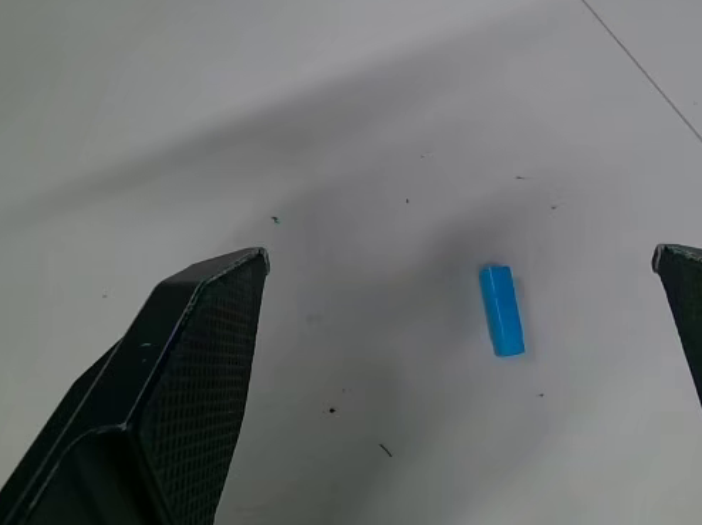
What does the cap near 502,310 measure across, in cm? 1.2
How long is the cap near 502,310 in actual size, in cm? 3.2
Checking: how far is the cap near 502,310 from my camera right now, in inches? 7.4
